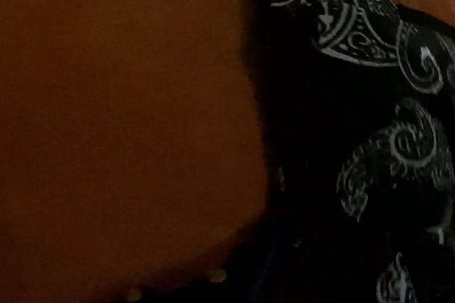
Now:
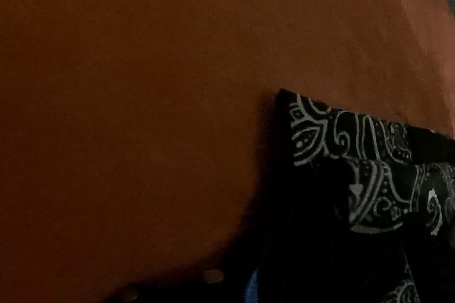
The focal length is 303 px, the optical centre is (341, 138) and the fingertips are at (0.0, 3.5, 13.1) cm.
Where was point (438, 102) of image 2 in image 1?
[444, 10]
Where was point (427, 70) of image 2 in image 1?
out of view
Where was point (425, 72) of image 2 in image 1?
out of view
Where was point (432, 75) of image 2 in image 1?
out of view
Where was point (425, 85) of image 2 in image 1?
out of view
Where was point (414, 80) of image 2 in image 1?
out of view
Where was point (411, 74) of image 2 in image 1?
out of view
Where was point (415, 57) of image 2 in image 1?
out of view
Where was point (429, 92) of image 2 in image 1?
[434, 1]
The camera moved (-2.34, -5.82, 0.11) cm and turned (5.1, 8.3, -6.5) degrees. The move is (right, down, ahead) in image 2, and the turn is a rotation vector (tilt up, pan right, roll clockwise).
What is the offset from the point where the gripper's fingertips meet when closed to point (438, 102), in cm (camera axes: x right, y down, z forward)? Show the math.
Match in image 1: (444, 10)
Lens distortion: too large to triangulate
Estimated depth ≈ 33.6 cm
Right of the camera ≈ 11.2 cm
Down from the camera ≈ -4.1 cm
Offset = (right, down, depth) - fingertips = (11.2, -4.1, 33.6) - (0.0, 3.5, 13.1) = (11.2, -7.6, 20.5) cm
Between the fingers? no
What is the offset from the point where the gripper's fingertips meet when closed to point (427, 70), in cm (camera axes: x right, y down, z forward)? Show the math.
Match in image 1: out of view, so can't triangulate
Estimated depth ≈ 33.8 cm
Right of the camera ≈ 10.1 cm
Down from the camera ≈ -7.9 cm
Offset = (right, down, depth) - fingertips = (10.1, -7.9, 33.8) - (0.0, 3.5, 13.1) = (10.1, -11.4, 20.7) cm
Between the fingers? no
